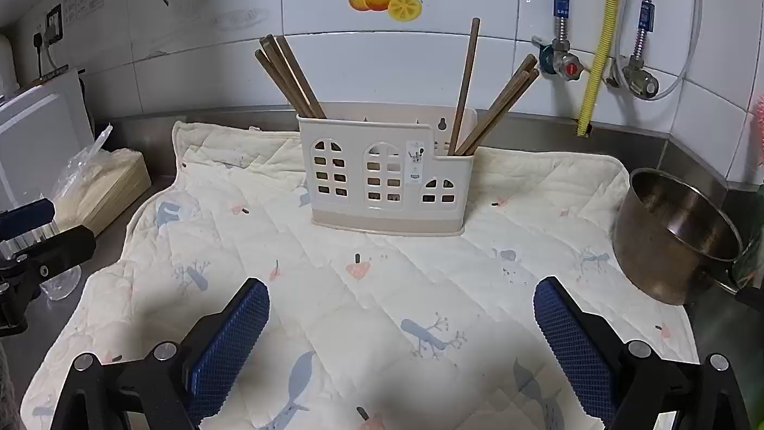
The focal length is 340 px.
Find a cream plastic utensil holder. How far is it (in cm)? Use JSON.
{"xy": [380, 172], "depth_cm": 36.3}
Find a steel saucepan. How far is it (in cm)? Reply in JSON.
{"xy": [678, 246], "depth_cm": 24.8}
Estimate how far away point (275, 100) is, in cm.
48.4
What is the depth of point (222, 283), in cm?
32.0
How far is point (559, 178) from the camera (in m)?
0.464
